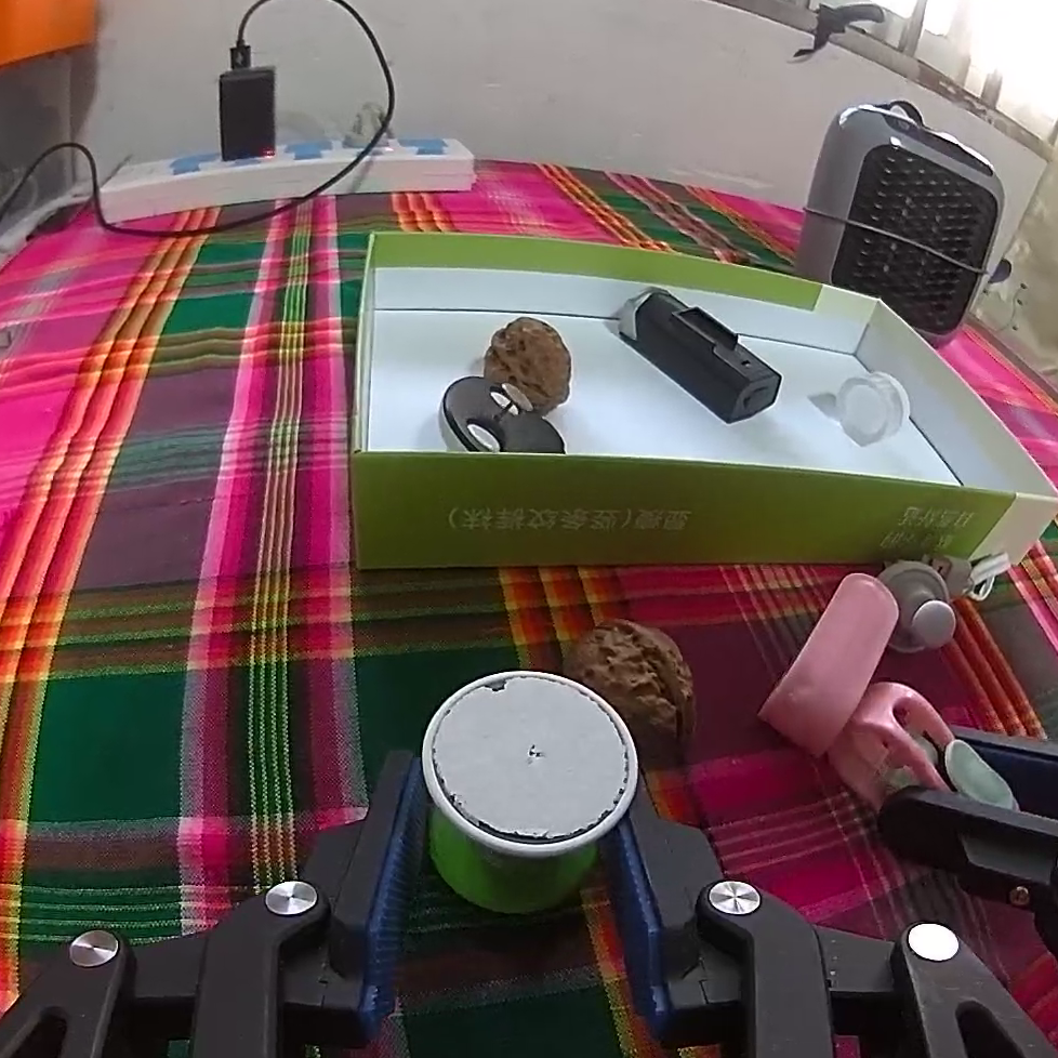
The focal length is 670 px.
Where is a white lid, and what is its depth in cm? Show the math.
Location: (527, 803)
Edge pixels: (422, 764), (637, 764)
Apparent size = 637 - 422 = 215 px
Actual size ≈ 3.4 cm
Distance from the camera = focal length × actual size / apparent size = 670 × 3.4 / 215 = 10.6 cm
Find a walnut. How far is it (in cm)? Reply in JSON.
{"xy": [635, 684], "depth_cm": 12.3}
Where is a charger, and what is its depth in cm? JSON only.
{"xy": [247, 114], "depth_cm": 32.2}
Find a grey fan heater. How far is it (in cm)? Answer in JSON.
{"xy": [906, 219], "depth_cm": 26.5}
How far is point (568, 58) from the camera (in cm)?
44.0
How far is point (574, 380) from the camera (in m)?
0.229
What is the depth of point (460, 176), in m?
0.379
